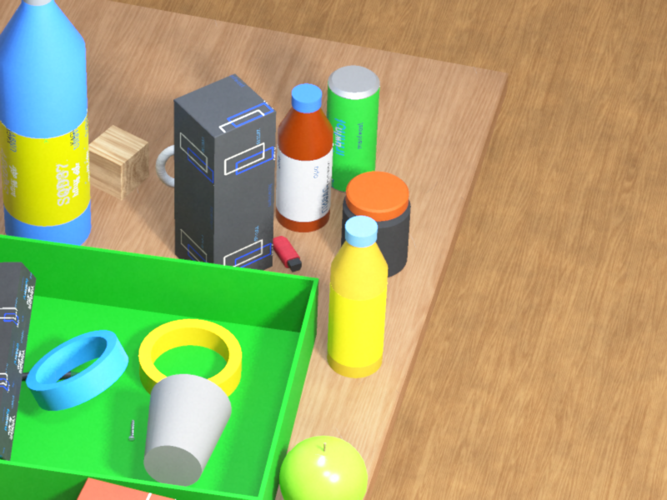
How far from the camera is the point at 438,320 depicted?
377.7 centimetres

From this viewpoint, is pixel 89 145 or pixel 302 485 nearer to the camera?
pixel 302 485

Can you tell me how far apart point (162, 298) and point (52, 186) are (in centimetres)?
15.6

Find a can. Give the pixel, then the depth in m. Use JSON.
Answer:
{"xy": [353, 122], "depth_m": 2.949}

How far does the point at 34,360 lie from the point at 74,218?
173 millimetres

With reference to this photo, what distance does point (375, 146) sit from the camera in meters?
2.993

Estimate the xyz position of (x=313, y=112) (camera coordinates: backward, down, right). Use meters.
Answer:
(-2.881, -0.137, -0.020)

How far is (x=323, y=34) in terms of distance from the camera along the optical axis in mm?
4219

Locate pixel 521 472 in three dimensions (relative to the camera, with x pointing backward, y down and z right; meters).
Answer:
(-3.579, 0.275, 0.232)

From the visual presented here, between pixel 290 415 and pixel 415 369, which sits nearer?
pixel 290 415

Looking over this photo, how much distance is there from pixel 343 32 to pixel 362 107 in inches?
51.08

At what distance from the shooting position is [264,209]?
2869 millimetres

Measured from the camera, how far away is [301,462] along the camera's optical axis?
2632 millimetres

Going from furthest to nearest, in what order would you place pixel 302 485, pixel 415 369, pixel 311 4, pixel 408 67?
pixel 311 4 → pixel 415 369 → pixel 408 67 → pixel 302 485

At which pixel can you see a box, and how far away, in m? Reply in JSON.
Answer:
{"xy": [224, 176], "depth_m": 2.802}

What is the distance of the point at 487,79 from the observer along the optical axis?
3165 mm

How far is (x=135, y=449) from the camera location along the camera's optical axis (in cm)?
273.0

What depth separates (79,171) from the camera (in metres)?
2.881

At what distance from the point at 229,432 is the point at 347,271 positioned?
0.190 metres
